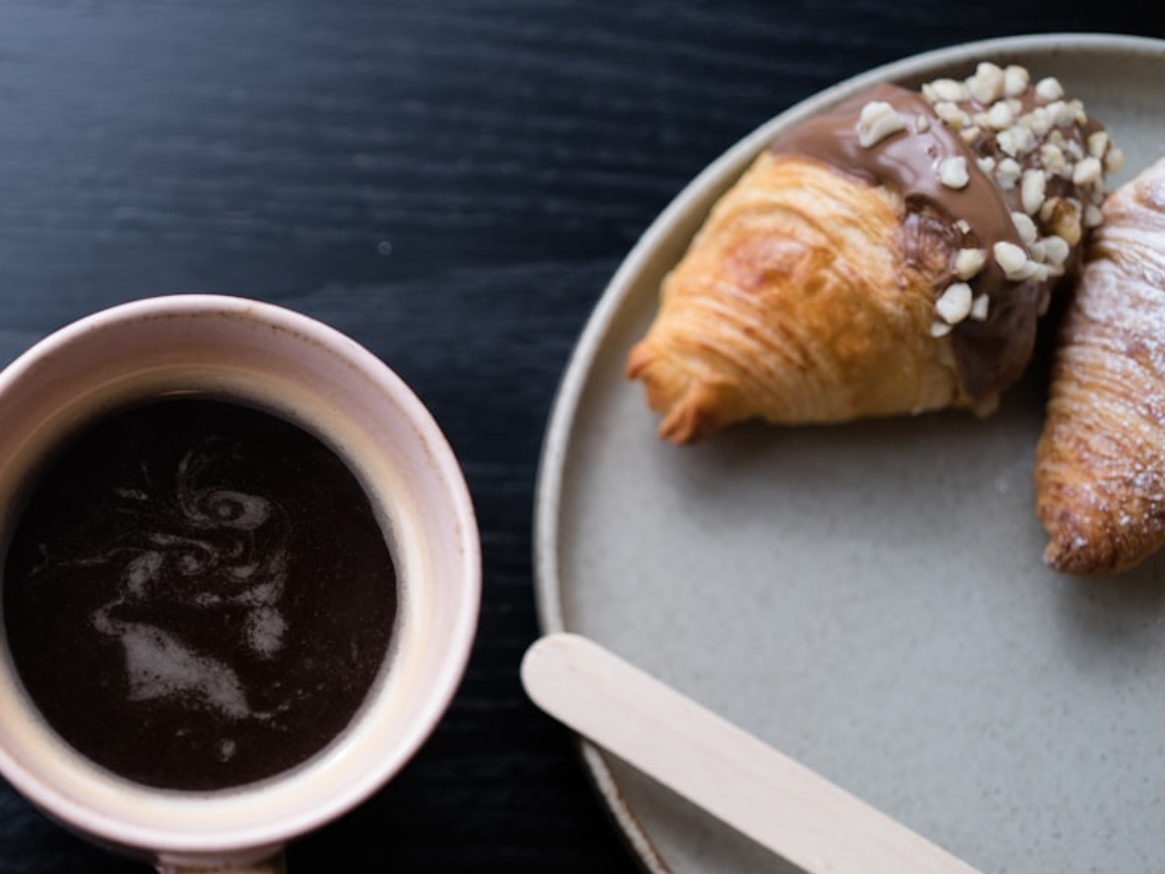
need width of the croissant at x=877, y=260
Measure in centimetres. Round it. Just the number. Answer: 6
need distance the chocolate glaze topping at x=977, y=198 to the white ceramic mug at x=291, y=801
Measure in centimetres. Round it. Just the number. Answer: 15
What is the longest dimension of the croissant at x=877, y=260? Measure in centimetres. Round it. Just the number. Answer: 9
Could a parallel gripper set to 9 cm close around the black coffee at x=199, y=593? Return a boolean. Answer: True
